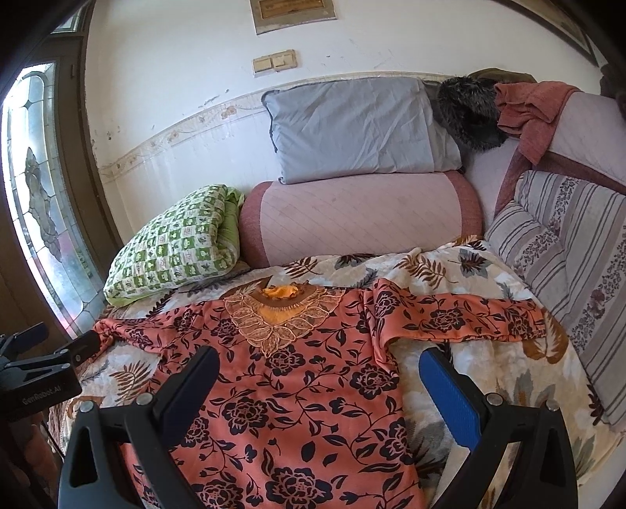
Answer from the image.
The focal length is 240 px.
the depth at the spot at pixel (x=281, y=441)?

~26 centimeters

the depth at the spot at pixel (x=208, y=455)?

~25 centimeters

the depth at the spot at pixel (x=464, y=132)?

~63 centimeters

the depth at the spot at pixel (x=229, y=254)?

~66 centimeters

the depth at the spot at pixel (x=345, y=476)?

~21 centimeters

